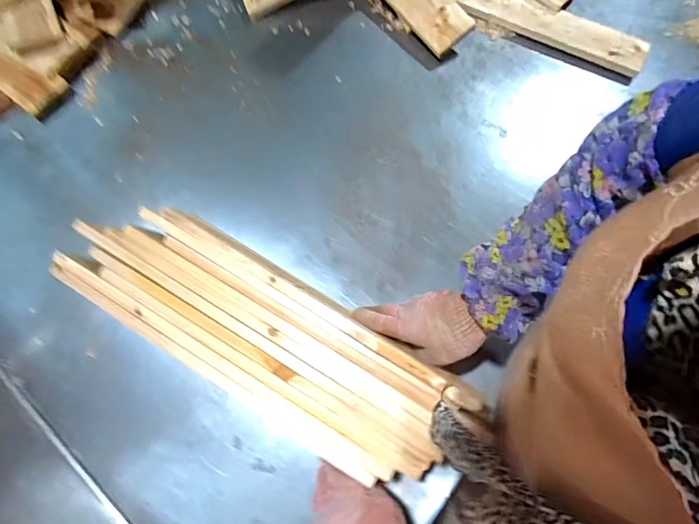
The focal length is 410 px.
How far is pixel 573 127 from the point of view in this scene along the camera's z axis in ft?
2.226

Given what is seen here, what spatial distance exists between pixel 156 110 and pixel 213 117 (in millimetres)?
97

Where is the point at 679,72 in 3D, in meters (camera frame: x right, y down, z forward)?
(0.570, -0.327, 0.714)

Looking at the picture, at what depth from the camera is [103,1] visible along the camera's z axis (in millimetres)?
715

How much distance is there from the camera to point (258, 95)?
722 mm

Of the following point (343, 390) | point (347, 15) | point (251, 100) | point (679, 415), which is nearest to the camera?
point (679, 415)

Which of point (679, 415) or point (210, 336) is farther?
point (210, 336)

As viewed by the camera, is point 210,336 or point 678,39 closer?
point 210,336

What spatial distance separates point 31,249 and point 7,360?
0.166m

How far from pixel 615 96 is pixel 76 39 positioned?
0.914 metres

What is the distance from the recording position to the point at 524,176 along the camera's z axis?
2.145 ft

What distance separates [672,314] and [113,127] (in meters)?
0.777

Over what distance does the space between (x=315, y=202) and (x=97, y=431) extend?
1.409ft

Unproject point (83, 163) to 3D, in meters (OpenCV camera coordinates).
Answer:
(-0.435, -0.161, 0.675)

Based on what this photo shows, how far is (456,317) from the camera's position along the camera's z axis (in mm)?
468

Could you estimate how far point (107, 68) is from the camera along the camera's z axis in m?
0.719

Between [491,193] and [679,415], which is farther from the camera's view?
[491,193]

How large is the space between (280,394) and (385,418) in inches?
4.91

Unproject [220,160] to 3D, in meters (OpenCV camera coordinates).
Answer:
(-0.213, -0.167, 0.679)

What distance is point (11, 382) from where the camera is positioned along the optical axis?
21.80 inches

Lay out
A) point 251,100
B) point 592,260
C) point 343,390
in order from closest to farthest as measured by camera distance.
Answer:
point 592,260
point 343,390
point 251,100

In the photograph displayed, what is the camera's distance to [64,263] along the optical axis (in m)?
0.532

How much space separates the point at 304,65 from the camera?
2.434 feet
